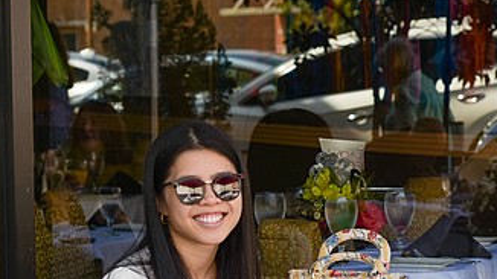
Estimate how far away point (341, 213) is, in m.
3.99
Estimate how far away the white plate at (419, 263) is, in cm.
392.3
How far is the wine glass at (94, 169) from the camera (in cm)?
653.9
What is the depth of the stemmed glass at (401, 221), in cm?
421.5
